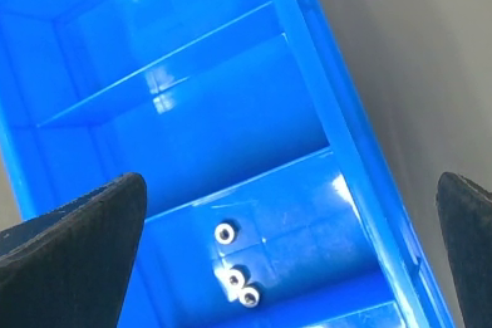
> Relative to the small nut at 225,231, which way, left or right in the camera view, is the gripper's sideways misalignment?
Right
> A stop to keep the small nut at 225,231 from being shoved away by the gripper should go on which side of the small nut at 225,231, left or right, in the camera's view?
Left
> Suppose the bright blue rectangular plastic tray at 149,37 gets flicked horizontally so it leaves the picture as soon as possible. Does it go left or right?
Left
